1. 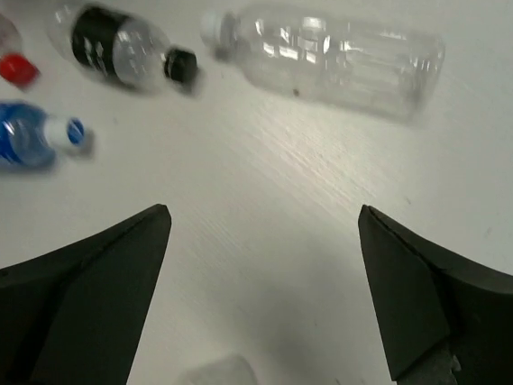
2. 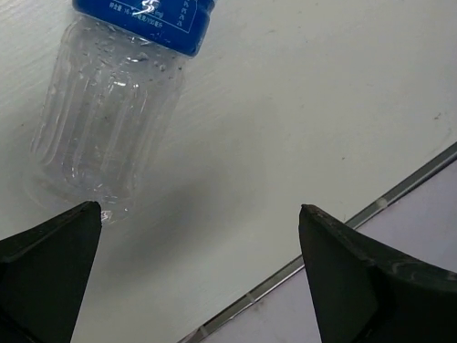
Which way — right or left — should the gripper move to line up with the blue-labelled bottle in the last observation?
Left.
